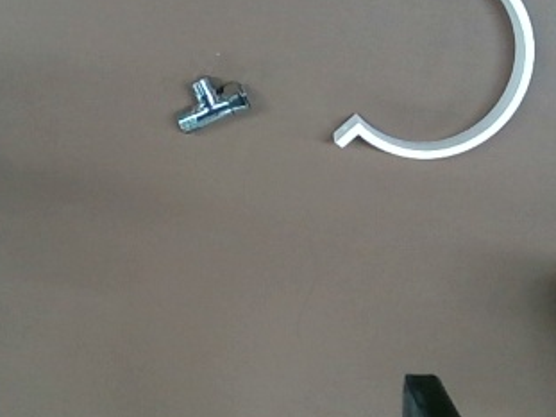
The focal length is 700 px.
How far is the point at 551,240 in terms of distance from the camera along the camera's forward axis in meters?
0.597

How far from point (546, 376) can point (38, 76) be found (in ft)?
1.668

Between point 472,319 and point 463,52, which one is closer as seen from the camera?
point 463,52

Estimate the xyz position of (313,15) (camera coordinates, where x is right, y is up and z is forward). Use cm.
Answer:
(2.8, 15.2, 53.4)

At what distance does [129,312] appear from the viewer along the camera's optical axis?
61.7 centimetres

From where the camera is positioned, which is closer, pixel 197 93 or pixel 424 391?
pixel 424 391

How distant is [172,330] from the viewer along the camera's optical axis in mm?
623

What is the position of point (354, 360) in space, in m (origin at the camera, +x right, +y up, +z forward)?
(0.067, -0.132, 0.633)

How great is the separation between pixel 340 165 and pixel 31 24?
0.276m

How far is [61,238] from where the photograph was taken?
595 millimetres

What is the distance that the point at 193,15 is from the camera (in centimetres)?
53.4

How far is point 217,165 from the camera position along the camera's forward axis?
1.883 feet

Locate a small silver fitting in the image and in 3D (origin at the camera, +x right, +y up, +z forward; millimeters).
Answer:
(208, 108), at (-55, 79, 540)

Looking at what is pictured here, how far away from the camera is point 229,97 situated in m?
0.541

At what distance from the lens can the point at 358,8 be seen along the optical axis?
53.3cm

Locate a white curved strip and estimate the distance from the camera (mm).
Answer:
(522, 56), 531 mm

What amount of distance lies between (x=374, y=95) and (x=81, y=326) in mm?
326

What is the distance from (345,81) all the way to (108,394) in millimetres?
354

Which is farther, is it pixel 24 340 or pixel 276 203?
pixel 24 340
